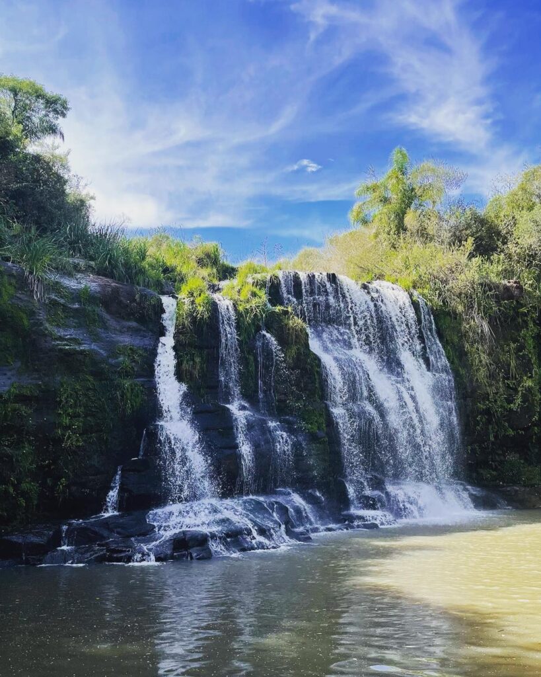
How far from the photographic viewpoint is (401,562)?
870 cm

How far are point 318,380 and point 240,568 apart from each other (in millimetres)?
7632

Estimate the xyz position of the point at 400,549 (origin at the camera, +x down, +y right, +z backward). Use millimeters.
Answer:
(3479, 2145, -9820)

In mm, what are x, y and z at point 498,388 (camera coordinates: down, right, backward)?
(1565, 7149, -18688)

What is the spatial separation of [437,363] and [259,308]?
6.54 metres

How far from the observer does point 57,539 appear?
414 inches

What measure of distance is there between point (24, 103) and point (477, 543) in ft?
89.8

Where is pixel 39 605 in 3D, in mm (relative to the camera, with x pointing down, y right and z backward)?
(3055, -2650, -6828)

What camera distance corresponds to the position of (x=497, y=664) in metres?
4.41

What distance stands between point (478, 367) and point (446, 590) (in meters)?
13.0

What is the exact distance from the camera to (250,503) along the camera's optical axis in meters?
12.2

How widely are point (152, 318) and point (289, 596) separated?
9763mm

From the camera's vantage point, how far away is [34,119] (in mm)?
28266

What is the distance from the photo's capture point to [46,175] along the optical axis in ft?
65.6

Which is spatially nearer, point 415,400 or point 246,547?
point 246,547

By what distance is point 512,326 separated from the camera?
20156mm

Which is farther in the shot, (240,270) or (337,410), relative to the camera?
(240,270)

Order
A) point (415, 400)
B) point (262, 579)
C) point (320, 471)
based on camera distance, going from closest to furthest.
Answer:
1. point (262, 579)
2. point (320, 471)
3. point (415, 400)

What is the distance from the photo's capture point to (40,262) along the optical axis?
14234 mm

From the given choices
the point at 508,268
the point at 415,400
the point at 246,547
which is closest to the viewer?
the point at 246,547

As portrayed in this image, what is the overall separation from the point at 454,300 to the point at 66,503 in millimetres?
13842

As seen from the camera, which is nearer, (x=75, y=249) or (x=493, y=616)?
(x=493, y=616)

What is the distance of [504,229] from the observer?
2516cm
